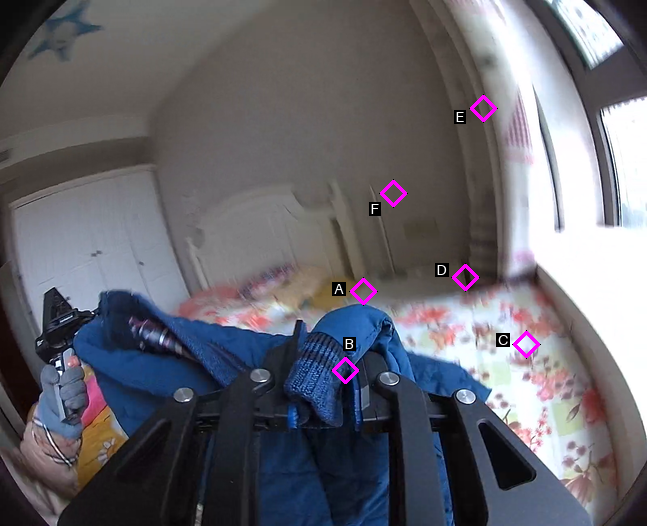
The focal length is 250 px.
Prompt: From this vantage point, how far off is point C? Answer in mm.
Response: 314

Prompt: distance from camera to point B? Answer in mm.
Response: 87

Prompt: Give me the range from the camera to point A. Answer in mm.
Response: 1198

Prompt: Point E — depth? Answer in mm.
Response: 393

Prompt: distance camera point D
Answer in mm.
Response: 1010

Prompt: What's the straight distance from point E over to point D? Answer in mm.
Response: 791

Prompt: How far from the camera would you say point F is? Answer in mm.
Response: 1231

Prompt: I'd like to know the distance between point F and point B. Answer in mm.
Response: 1270

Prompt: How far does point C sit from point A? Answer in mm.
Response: 900

